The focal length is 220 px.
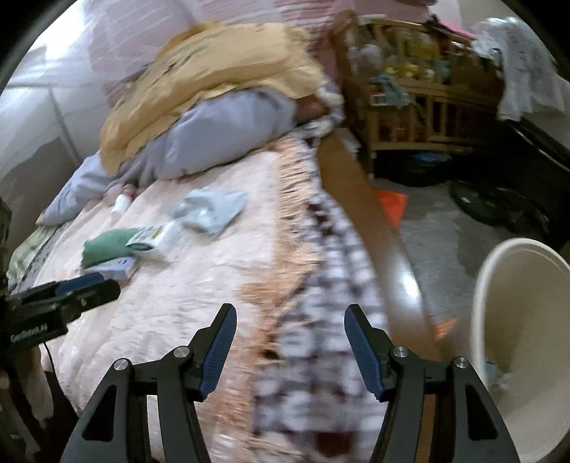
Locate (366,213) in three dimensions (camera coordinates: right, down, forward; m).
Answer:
(0.092, -0.044, 0.238)

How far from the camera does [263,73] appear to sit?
1.013 feet

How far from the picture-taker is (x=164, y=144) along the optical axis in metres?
0.402

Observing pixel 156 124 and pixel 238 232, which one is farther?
pixel 156 124

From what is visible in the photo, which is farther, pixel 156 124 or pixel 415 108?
pixel 415 108

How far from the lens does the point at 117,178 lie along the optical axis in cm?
50.8

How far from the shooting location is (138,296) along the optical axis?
240mm

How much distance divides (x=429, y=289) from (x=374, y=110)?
723 millimetres

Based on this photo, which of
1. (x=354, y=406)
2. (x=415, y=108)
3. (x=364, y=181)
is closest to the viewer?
(x=354, y=406)

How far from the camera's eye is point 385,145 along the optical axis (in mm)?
832

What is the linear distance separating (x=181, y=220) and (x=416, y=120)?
1.004m

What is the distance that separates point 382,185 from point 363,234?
0.930 metres

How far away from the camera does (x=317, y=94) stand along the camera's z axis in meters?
0.373

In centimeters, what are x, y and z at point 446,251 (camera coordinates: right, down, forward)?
(61.4, -0.3, 68.0)

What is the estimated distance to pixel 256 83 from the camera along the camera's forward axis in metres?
0.317

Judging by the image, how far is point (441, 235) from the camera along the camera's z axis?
2.391ft

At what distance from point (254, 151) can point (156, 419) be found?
0.440 m

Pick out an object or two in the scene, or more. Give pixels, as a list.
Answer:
- bin (516, 338)
